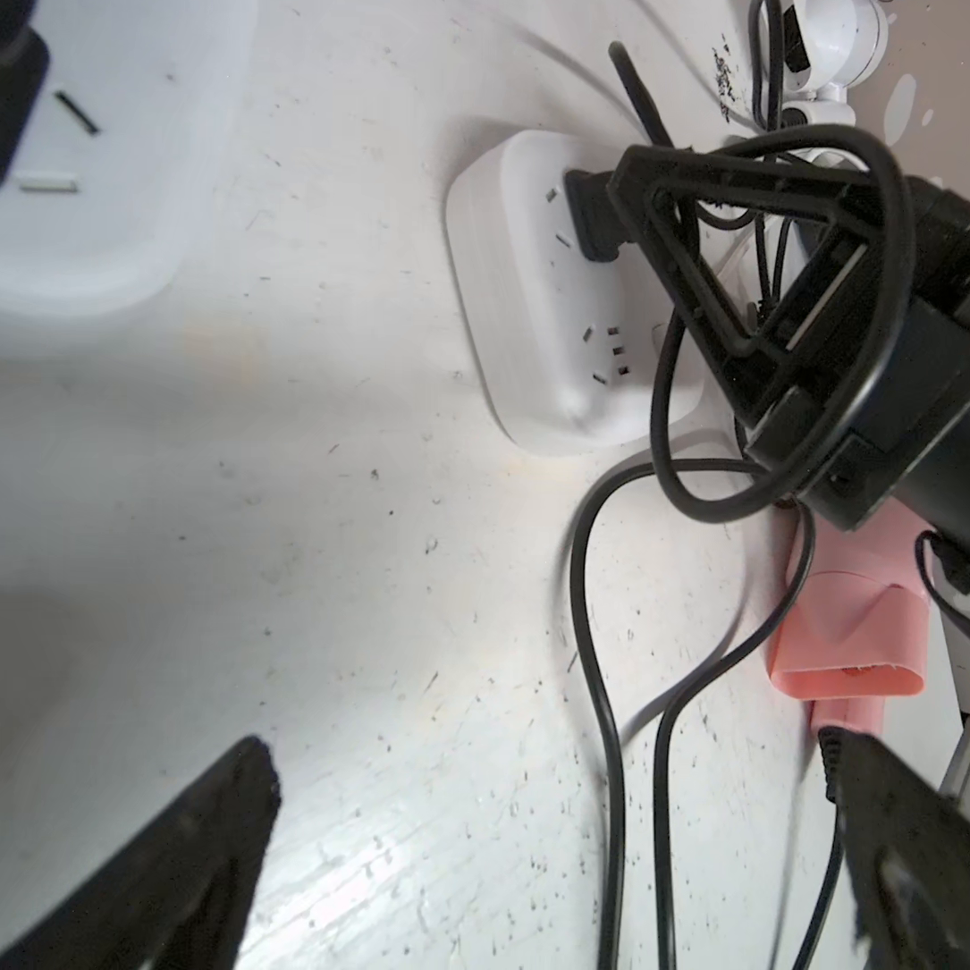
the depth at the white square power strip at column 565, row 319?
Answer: 18.2 cm
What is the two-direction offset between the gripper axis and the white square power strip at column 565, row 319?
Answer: 0.4 cm right, 3.2 cm up
